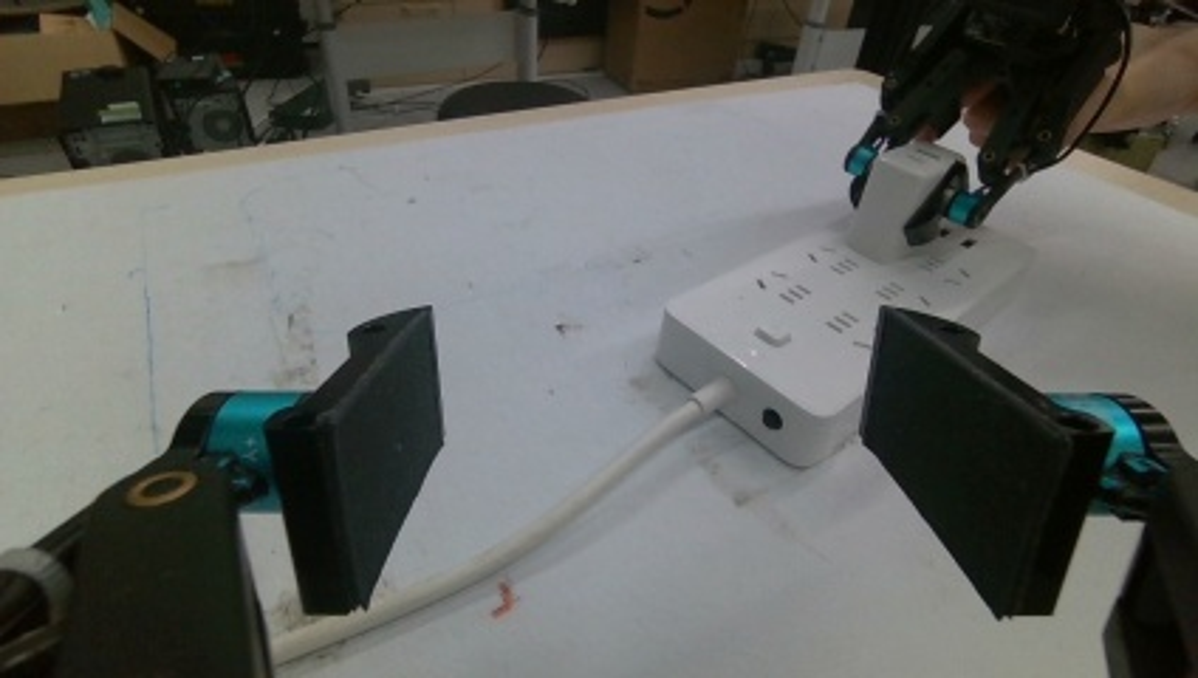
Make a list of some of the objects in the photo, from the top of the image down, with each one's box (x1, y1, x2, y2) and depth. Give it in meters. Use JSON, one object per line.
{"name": "cardboard box", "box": [605, 0, 746, 93], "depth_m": 2.571}
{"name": "cardboard box", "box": [0, 6, 175, 105], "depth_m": 1.769}
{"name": "black computer tower", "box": [155, 54, 254, 153], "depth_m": 1.433}
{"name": "black computer tower", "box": [59, 68, 170, 170], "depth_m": 1.244}
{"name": "black chair", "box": [438, 82, 588, 121], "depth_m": 1.202}

